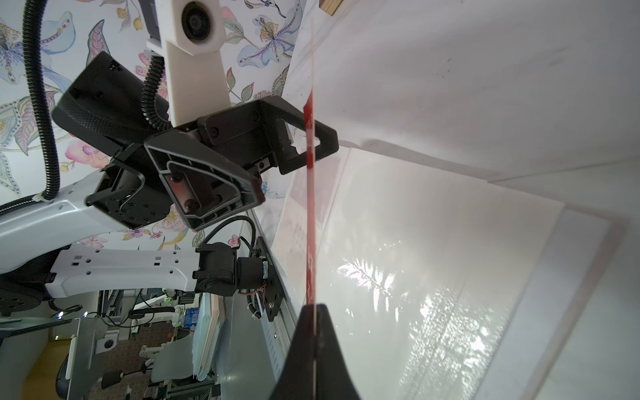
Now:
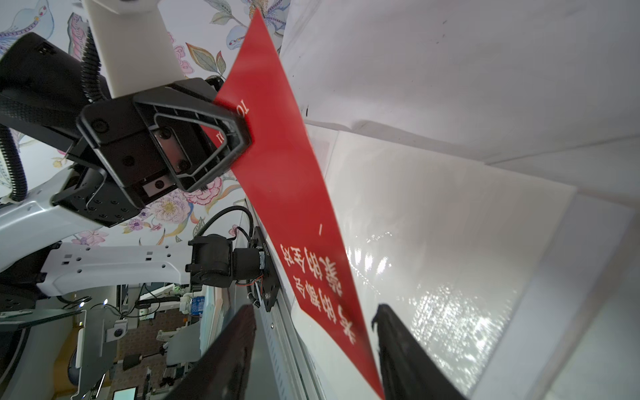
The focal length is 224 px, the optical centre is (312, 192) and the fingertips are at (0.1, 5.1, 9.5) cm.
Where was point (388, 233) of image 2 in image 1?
[398, 242]
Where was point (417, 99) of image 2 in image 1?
[424, 124]
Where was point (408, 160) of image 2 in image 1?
[415, 176]
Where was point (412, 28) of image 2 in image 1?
[421, 62]
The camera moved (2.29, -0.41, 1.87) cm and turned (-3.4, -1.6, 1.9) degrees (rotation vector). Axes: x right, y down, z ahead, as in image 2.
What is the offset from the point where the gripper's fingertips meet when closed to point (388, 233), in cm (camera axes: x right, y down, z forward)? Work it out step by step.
Same point in image 1: (398, 242)
Lens distortion: small
Corrected for the turn = (398, 242) rotated by (3.4, 1.6, -1.9) degrees = (406, 226)
Shift in x = 406 − 388 = 18 px
Pixels from centre = 406 − 312 = 94 px
Depth = (focal length × move right − pixels from centre × move ahead) ÷ shift = (224 × 2.29 − 94 × 1.87) ÷ 18 = (512.96 − 175.78) ÷ 18 = 337.18 ÷ 18 = 18.7 cm
Right of the camera ≈ 6.3 cm
Down from the camera ≈ 3.2 cm
From the fingertips = (right, down, depth) − fingertips = (6.3, 3.2, 18.7) − (0.1, 5.1, 9.5) = (6.2, -1.9, 9.2) cm
If I closed now, would that point be between the fingertips? no
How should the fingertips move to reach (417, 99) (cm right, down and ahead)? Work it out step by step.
Same point in image 1: (424, 124)
Lens distortion: small
Corrected for the turn = (424, 124) rotated by (3.4, 1.6, -1.9) degrees = (432, 104)
Shift in x = 432 − 417 = 15 px
Pixels from centre = 432 − 312 = 120 px
Depth = (focal length × move right − pixels from centre × move ahead) ÷ shift = (224 × 2.29 − 120 × 1.87) ÷ 15 = (512.96 − 224.4) ÷ 15 = 288.56 ÷ 15 = 19.2 cm
Right of the camera ≈ 9.0 cm
Down from the camera ≈ -7.4 cm
From the fingertips = (right, down, depth) − fingertips = (9.0, -7.4, 19.2) − (0.1, 5.1, 9.5) = (8.9, -12.5, 9.7) cm
If I closed now, would that point be between the fingertips? no
